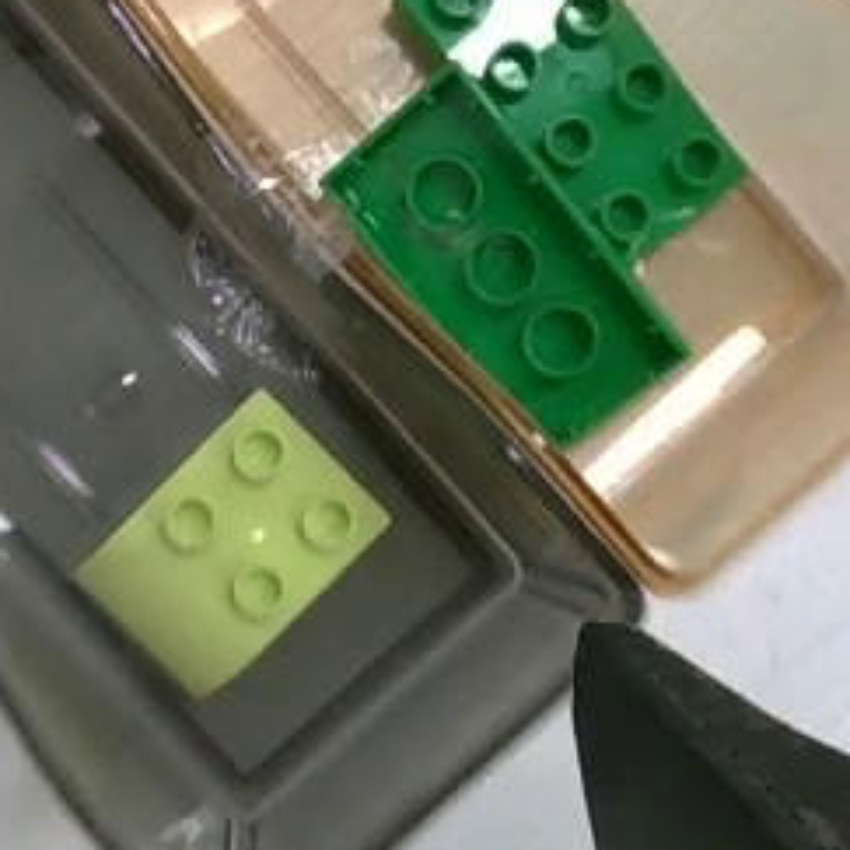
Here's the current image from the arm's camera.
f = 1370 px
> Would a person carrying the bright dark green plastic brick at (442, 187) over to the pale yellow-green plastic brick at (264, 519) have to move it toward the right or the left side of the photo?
left
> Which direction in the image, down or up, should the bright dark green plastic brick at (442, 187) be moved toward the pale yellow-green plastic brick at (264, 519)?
down
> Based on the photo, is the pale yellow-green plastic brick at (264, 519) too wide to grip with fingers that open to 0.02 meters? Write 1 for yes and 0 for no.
1
